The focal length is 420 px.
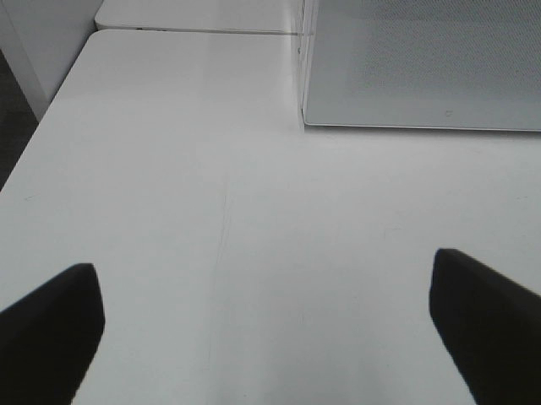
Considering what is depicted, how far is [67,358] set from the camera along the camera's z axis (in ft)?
0.33

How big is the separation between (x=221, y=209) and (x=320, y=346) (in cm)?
18.1

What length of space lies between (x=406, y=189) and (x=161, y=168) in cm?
29.3

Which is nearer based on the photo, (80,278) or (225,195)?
(80,278)

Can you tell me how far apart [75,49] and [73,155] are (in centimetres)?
24.1

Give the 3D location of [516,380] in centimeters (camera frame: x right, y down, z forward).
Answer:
(5.0, 4.0, 8.6)

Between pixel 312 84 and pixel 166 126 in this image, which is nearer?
pixel 312 84

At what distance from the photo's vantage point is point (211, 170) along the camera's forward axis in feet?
1.66

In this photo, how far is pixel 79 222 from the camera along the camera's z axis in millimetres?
455

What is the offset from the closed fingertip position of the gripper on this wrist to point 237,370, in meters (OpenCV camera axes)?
(-0.026, 0.127, 0.235)

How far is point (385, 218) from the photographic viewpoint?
46.2cm

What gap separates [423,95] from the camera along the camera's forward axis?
0.50 metres

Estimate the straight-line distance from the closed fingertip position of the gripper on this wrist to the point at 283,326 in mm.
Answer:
279

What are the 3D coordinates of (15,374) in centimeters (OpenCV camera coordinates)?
(-4.9, 3.7, 8.2)

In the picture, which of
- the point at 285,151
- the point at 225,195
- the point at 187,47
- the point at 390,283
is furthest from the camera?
the point at 187,47

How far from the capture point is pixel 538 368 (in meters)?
0.08

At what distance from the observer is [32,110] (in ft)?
1.96

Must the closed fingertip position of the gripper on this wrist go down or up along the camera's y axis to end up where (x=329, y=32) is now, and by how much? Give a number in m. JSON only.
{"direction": "up", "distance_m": 0.192}

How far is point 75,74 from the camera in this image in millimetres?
635

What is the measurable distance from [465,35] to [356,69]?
11.5 centimetres

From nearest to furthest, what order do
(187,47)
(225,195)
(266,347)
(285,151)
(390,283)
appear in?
1. (266,347)
2. (390,283)
3. (225,195)
4. (285,151)
5. (187,47)

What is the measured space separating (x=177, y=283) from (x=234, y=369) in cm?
10.1

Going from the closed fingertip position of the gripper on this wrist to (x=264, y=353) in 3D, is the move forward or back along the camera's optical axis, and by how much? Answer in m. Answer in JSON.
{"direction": "forward", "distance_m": 0.244}

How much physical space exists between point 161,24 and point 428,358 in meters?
0.66

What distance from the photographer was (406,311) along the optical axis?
0.39m

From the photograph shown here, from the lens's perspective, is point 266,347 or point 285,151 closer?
point 266,347

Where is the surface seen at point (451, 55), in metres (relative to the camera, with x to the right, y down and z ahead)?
(0.200, -0.141, 0.459)
